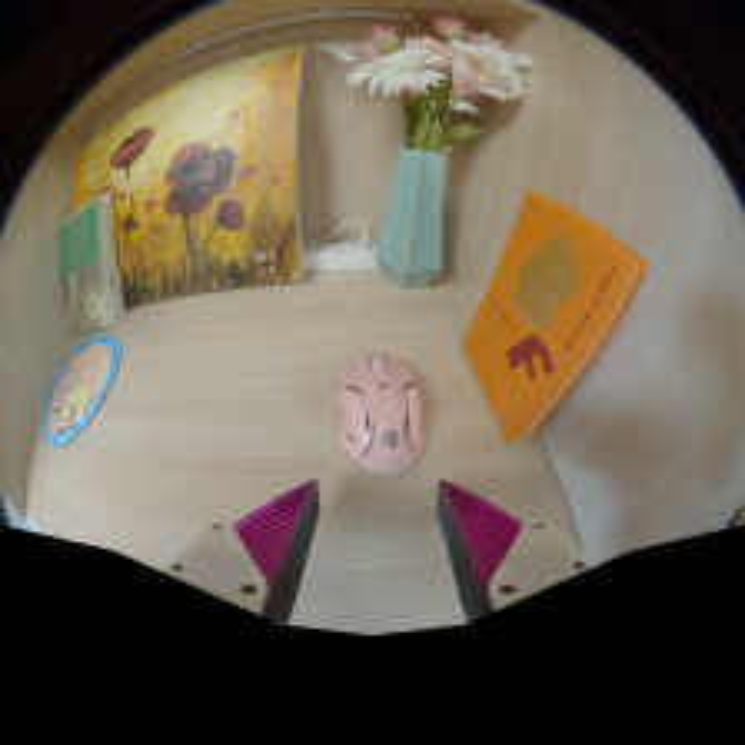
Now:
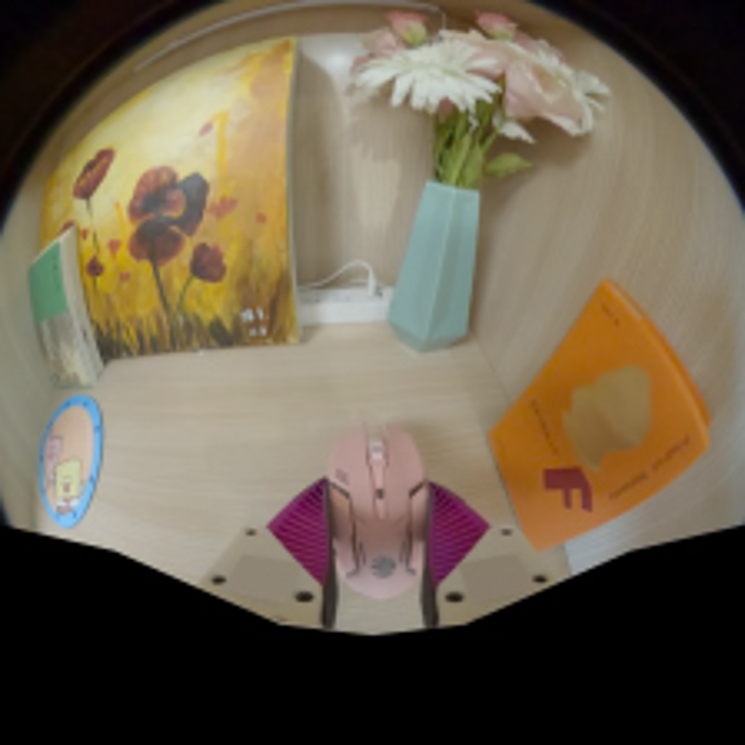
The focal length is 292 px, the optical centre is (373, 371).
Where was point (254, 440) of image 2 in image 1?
[258, 345]
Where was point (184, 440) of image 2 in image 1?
[197, 350]
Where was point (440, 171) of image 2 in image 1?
[410, 141]
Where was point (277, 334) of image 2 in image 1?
[283, 272]
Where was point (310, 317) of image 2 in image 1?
[312, 264]
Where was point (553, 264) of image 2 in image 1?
[504, 201]
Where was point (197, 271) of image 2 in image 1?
[222, 221]
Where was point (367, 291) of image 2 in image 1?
[360, 243]
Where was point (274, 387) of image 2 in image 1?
[279, 310]
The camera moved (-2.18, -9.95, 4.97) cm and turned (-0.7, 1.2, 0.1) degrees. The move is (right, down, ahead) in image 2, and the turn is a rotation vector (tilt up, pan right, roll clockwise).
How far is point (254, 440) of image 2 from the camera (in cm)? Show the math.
Same point in image 1: (258, 345)
Lens distortion: too large to triangulate
Estimated depth ≈ 25.8 cm
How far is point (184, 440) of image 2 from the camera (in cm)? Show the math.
Same point in image 1: (197, 350)
Lens distortion: too large to triangulate
Estimated depth ≈ 24.7 cm
